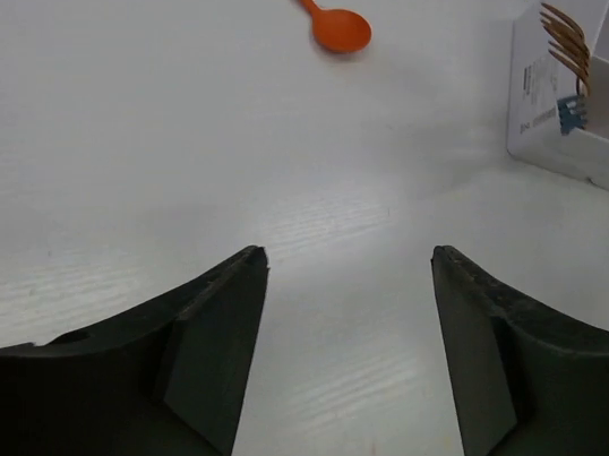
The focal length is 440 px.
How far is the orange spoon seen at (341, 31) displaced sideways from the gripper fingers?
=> Left by 11 millimeters
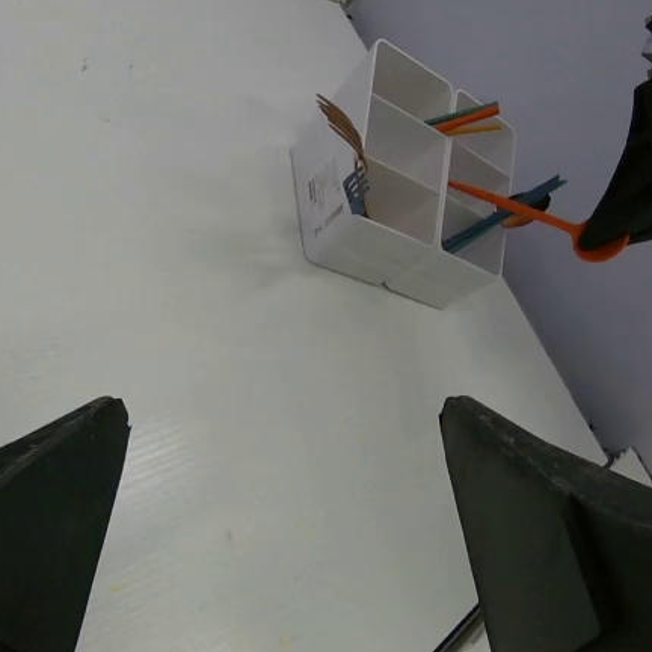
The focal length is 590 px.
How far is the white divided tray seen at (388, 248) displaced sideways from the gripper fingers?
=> Right by 76 millimeters
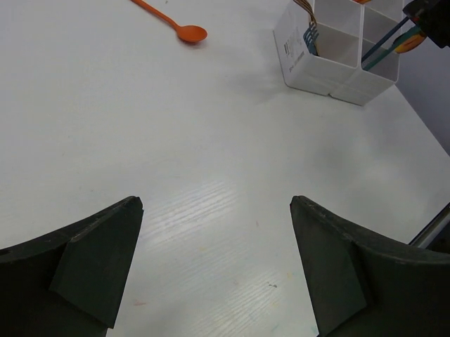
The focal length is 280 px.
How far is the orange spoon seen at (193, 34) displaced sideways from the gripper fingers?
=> Left by 43 millimeters
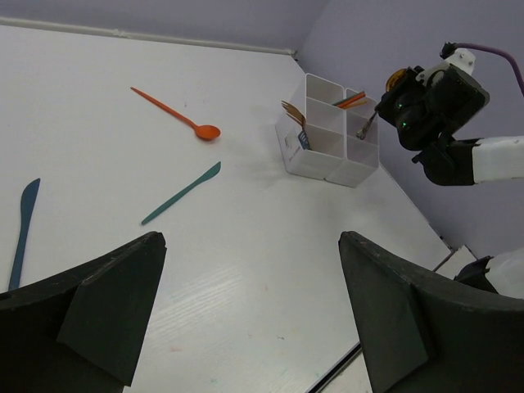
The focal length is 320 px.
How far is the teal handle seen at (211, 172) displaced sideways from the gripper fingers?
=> Left by 81 millimeters
